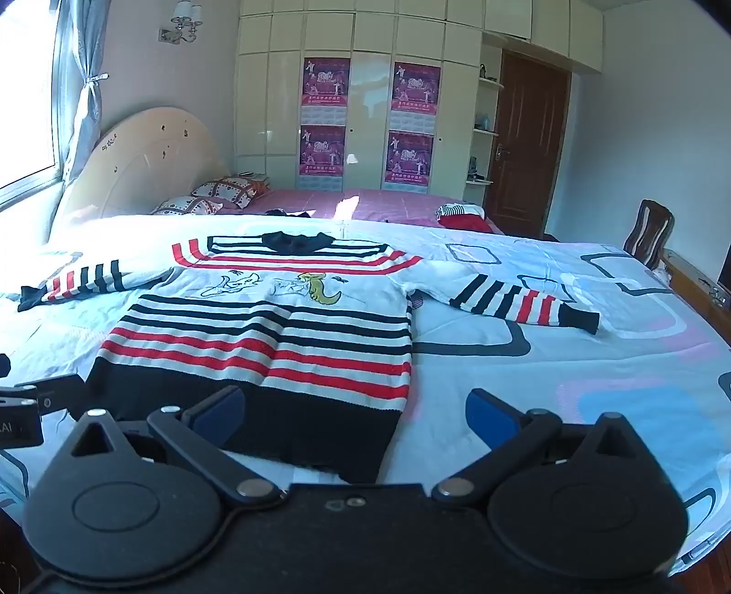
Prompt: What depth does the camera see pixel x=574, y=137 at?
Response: 2.84 metres

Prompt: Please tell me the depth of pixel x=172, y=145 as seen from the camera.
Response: 1.66 metres

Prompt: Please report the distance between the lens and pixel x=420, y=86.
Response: 2.43 metres

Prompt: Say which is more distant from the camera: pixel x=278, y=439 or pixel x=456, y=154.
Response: pixel x=456, y=154

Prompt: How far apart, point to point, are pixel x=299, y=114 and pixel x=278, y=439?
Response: 2.95 metres

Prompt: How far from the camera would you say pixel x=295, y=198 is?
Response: 2.25 metres

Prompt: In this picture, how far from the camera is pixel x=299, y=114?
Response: 2.57 metres

